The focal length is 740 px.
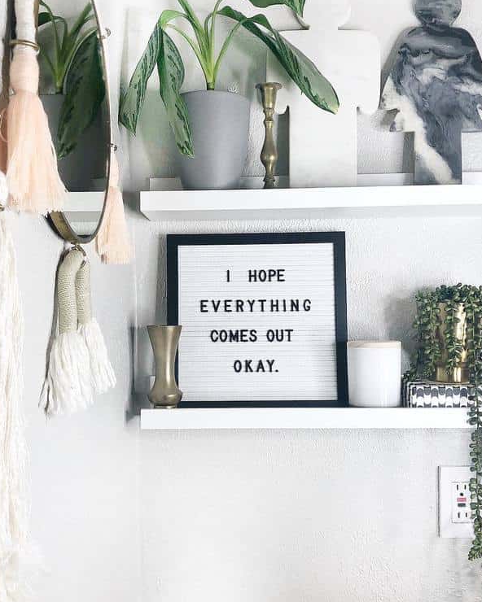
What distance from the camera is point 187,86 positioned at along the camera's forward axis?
1.50 metres

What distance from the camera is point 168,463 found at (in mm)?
1502

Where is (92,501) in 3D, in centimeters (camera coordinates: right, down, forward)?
(-23, 30, 111)

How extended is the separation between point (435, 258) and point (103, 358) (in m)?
0.76

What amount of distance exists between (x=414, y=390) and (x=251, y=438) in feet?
1.13

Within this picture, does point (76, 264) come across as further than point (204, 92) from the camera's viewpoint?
No

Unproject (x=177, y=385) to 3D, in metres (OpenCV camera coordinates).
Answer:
(-0.12, 0.17, 1.45)

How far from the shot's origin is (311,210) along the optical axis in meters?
1.38

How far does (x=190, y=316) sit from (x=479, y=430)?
1.95ft

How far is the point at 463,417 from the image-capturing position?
52.4 inches

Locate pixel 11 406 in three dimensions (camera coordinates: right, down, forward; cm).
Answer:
(-20, 9, 63)

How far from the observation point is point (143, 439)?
1.51m

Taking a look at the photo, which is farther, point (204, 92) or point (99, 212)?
point (204, 92)

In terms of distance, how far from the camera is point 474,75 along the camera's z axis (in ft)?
4.69

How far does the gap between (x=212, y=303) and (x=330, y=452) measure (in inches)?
15.1

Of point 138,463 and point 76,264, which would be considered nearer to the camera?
point 76,264

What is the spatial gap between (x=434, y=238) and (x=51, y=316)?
2.81ft

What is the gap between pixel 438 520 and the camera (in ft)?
4.79

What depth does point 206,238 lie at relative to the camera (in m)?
1.49

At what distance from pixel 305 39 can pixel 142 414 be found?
793 millimetres

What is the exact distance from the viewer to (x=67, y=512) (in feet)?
3.16
